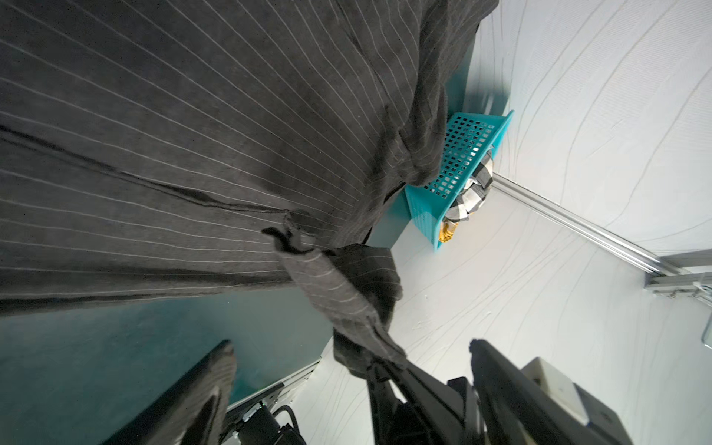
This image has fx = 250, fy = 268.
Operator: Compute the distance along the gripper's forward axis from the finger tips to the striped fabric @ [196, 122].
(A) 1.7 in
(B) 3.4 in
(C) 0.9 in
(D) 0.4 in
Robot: (B)
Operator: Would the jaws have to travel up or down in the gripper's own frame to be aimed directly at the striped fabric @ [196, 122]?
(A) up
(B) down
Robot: (A)
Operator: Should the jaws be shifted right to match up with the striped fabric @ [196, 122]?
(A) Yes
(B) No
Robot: (B)
